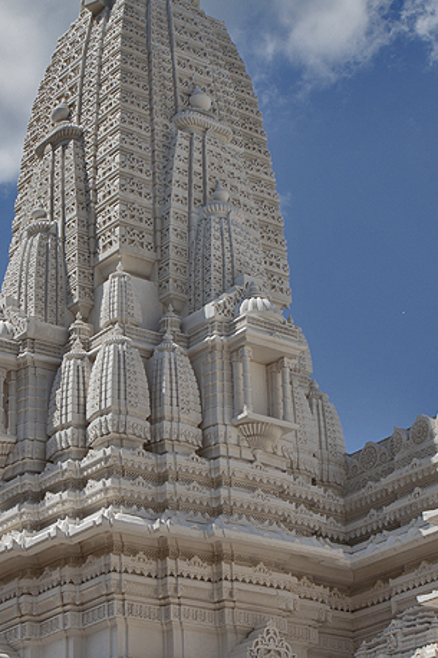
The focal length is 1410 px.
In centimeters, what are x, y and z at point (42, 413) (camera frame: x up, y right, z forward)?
(-126, -265, 2119)

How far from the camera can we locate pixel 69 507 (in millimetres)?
19305

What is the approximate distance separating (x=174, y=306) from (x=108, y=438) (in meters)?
3.03

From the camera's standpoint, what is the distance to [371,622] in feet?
67.1

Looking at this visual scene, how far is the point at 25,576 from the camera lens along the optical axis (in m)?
19.7

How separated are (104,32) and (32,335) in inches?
242

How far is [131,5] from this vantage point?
80.7ft

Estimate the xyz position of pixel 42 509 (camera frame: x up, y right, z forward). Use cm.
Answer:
(-253, -248, 1970)

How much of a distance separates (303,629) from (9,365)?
5.89m

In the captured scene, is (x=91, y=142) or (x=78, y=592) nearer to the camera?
(x=78, y=592)

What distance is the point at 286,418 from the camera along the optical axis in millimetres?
20759

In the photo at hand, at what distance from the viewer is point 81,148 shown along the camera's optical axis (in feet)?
78.0

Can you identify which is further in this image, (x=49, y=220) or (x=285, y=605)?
(x=49, y=220)

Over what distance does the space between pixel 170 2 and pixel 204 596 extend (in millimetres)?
11309

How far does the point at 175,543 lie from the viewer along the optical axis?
1907 centimetres

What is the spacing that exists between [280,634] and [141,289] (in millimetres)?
5994

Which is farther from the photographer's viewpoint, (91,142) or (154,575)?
(91,142)

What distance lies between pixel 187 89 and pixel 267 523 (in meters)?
8.08

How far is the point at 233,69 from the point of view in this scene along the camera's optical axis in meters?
25.8

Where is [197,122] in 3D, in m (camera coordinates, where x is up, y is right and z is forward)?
(3.38, -0.35, 23.46)

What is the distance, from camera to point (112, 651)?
59.5 ft
